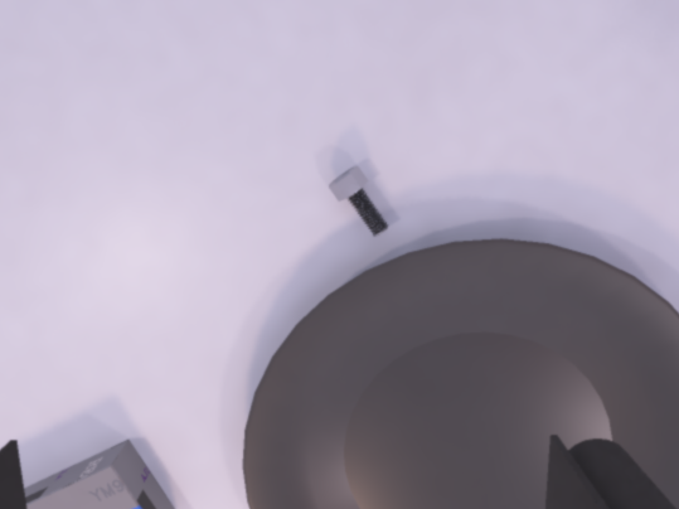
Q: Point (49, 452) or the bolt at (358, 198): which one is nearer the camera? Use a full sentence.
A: Out of point (49, 452) and the bolt at (358, 198), closest to the camera is the bolt at (358, 198).
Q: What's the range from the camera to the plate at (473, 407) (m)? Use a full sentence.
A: The camera is separated from the plate at (473, 407) by 0.331 meters.
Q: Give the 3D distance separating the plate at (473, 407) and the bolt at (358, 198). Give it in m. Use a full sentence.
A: In the real scene, the plate at (473, 407) and the bolt at (358, 198) are separated by 0.132 meters, point to point.
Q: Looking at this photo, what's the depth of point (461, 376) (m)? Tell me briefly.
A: Point (461, 376) sits 0.327 meters from the camera.
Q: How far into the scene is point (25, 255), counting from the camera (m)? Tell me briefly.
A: The camera is separated from point (25, 255) by 0.323 meters.
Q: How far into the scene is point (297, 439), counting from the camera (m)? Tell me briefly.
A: From the lens, point (297, 439) is about 0.330 meters away.
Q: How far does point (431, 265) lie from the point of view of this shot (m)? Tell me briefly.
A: Point (431, 265) has a depth from the camera of 0.297 meters.
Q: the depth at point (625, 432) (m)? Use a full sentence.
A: Relative to the camera, point (625, 432) sits at a depth of 0.329 meters.
